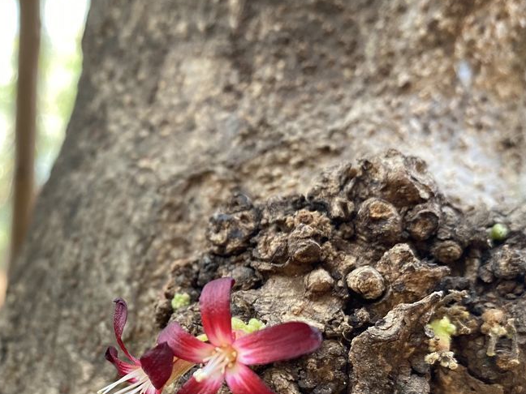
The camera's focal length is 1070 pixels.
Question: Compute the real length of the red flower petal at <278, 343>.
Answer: 1.4 centimetres.

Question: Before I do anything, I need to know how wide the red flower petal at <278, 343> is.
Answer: 0.6 centimetres.

